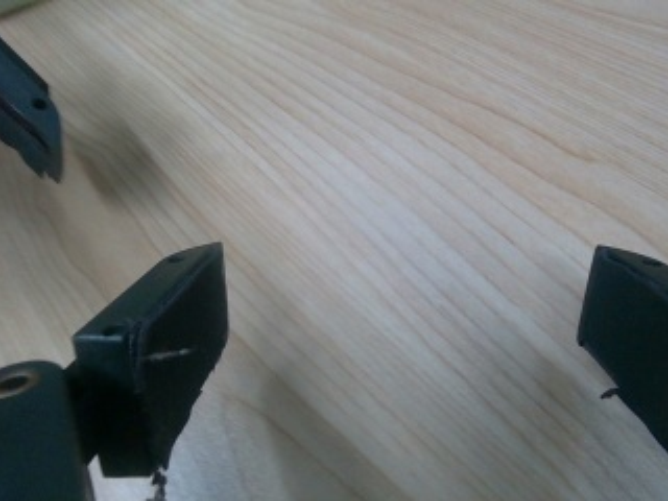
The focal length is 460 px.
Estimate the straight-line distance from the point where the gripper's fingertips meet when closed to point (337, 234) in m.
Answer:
0.031

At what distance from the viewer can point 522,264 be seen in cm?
12.5

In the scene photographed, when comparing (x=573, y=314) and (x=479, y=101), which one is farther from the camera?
(x=479, y=101)

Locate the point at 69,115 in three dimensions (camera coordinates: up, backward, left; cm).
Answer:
(5.3, -18.2, 10.3)

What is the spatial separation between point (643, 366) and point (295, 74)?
0.156 metres

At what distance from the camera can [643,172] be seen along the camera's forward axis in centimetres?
13.7

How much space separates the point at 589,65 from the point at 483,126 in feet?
0.178

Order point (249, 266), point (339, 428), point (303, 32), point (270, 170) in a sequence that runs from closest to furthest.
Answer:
1. point (339, 428)
2. point (249, 266)
3. point (270, 170)
4. point (303, 32)

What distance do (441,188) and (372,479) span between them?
0.282 feet

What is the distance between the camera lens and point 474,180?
0.142 m

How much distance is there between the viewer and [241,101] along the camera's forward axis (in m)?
0.176

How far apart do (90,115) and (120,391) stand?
0.153 metres

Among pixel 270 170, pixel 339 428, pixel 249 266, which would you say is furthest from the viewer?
pixel 270 170

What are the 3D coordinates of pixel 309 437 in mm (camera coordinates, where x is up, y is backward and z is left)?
(-44, -106, 5)

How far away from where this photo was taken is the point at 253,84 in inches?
7.14

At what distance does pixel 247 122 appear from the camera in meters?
0.169

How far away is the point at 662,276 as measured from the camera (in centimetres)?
7.4

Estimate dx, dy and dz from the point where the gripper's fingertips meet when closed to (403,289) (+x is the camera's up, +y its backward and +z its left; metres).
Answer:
(-0.004, -0.013, -0.004)

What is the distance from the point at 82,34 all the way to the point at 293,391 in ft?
0.653

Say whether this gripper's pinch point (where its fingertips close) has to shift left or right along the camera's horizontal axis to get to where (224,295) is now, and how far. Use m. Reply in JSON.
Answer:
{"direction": "left", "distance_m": 0.037}

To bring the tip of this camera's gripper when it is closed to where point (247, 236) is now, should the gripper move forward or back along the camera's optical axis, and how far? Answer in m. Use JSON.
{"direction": "forward", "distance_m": 0.029}

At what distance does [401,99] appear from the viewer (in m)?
0.168

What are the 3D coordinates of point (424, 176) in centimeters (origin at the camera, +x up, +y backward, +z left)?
(2.4, -14.6, -3.0)

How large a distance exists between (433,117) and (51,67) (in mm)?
166

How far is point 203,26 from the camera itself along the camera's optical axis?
208mm

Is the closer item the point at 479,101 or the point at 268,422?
the point at 268,422
